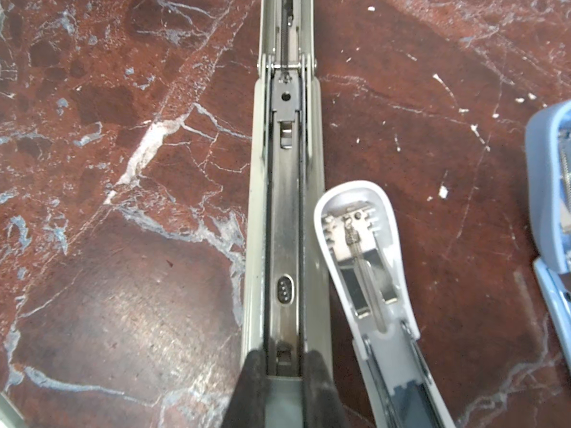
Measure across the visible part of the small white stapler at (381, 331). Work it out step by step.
Real span: about 2.4 cm
Edges: (353, 340), (415, 321)
Span in the image = sqrt((415 - 353)^2 + (340 - 321)^2) = 65 px
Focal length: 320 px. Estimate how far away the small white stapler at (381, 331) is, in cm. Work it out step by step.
Distance = focal length * real span / span in the image = 320 * 2.4 / 65 = 11.8 cm
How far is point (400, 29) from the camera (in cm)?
16.9
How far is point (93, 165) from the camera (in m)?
0.160
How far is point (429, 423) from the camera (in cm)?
11.3
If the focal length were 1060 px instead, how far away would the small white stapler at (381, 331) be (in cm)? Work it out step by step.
Distance = focal length * real span / span in the image = 1060 * 2.4 / 65 = 39.1 cm
